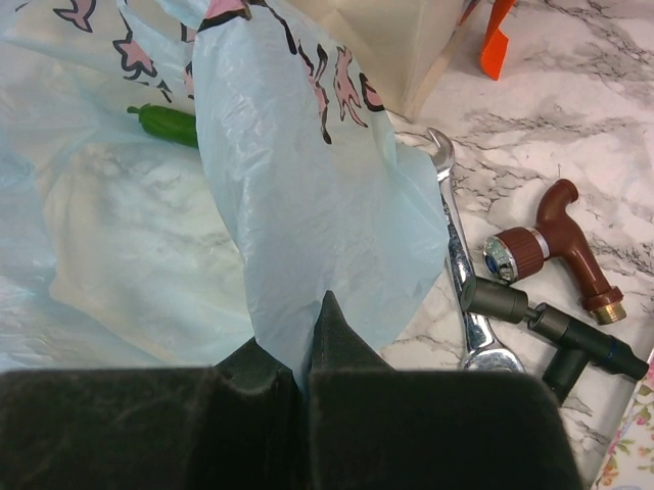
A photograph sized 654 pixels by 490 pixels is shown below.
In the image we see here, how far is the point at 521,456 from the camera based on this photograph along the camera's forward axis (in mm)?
29

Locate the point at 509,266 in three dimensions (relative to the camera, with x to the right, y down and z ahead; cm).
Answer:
(12.5, 1.4, 27.9)

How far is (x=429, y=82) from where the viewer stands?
337mm

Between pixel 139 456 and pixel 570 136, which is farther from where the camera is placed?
pixel 570 136

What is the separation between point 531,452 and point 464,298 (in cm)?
28.1

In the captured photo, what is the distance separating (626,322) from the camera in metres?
0.295

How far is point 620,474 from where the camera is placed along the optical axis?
28.2 centimetres

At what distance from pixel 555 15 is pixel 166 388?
41.5 centimetres

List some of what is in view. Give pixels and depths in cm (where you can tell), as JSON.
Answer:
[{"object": "wrench", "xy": [461, 265], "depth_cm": 31.3}, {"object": "film", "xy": [307, 204]}]

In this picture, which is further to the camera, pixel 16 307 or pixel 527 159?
pixel 16 307

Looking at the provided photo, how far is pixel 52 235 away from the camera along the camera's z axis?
382 mm

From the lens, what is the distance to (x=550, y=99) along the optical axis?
1.063 feet

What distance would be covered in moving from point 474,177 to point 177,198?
0.262 m

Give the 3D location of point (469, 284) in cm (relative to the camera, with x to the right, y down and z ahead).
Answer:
(10.3, 2.7, 29.5)

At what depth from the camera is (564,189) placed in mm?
297

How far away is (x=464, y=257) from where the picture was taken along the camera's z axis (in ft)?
1.032

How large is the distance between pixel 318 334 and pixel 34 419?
71mm

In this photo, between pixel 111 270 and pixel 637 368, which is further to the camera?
pixel 111 270
